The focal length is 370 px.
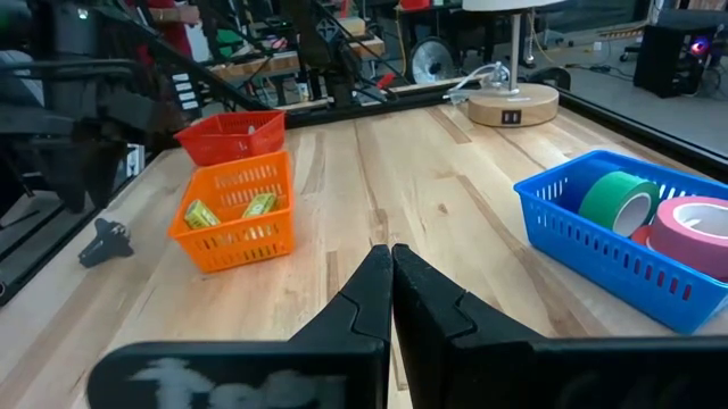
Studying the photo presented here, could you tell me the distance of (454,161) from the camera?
497mm

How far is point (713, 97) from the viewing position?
8.964 ft

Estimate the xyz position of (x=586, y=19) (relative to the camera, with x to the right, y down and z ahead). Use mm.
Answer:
(2458, -2028, 4003)

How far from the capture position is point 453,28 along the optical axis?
3.286 m

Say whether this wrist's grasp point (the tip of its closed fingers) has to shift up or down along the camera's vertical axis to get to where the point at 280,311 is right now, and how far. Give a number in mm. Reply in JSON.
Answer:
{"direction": "down", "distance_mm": 70}

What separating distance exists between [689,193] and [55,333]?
21.18 inches

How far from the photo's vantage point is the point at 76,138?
0.331m

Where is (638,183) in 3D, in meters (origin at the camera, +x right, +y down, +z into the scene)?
(0.208, -0.016, 0.274)

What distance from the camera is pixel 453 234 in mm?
359

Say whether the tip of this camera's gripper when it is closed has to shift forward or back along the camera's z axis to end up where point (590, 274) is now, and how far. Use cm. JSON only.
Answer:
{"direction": "forward", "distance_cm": 16.9}

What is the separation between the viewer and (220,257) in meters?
0.355

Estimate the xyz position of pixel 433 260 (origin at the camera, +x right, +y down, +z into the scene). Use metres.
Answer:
(0.064, 0.051, 0.331)

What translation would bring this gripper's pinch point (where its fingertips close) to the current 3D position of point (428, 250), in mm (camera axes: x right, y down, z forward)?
(51, 24, 234)

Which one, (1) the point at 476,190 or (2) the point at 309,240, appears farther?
(1) the point at 476,190

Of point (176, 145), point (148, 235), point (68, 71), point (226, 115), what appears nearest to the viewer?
point (68, 71)

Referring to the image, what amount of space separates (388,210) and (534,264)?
0.533 ft

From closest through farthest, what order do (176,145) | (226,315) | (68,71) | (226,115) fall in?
1. (226,315)
2. (68,71)
3. (226,115)
4. (176,145)

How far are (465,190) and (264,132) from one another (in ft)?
1.050

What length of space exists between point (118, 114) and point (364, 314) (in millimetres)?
407

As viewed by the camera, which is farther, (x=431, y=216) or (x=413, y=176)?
(x=413, y=176)

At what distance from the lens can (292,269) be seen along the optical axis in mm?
349

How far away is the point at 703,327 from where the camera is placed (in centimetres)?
23.5

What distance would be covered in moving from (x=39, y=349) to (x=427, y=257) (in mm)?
337

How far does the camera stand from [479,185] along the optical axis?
1.423 feet

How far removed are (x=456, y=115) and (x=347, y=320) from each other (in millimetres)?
644

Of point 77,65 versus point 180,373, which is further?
point 77,65

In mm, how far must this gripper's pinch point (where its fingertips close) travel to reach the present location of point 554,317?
206
